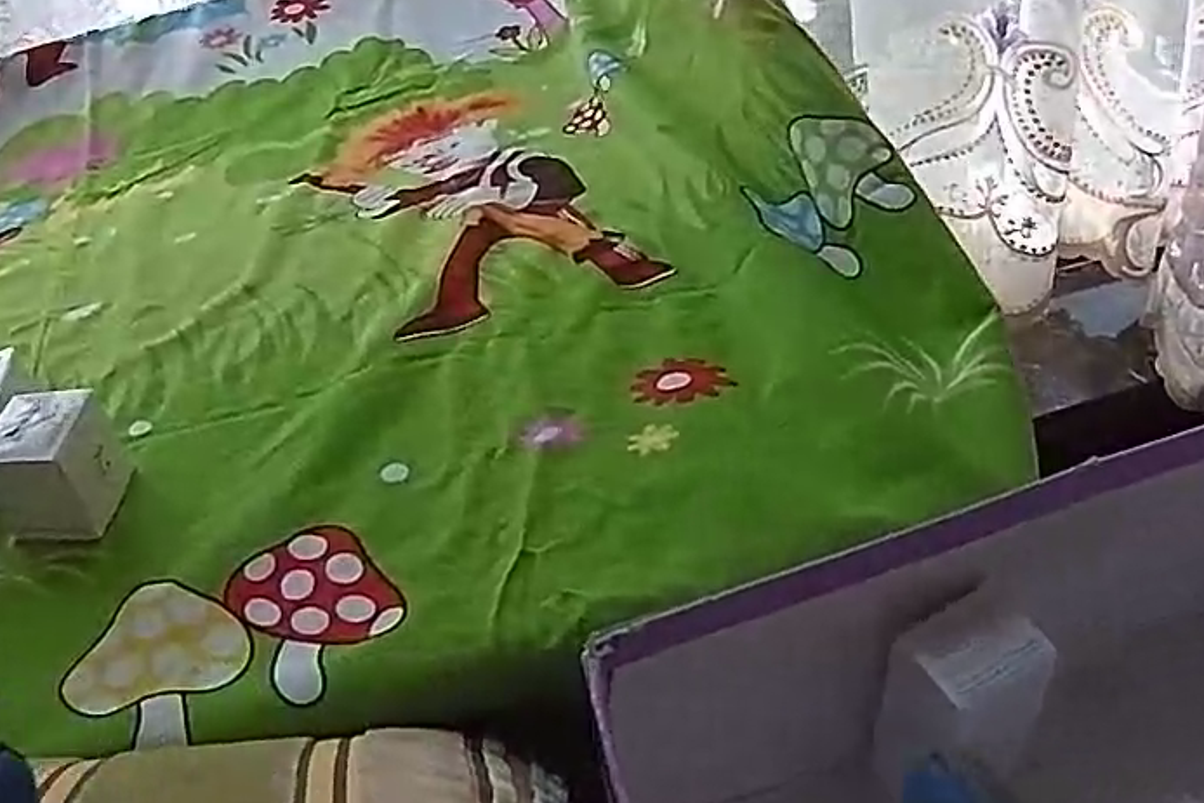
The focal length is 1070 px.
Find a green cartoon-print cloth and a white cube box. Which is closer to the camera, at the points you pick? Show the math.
Green cartoon-print cloth: at (499, 301), depth ~ 45.1 cm
White cube box: at (44, 466), depth ~ 35.6 cm
Comparison: 35.6 < 45.1
Closer: white cube box
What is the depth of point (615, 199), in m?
0.503
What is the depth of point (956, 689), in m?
0.285
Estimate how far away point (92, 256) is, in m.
0.569
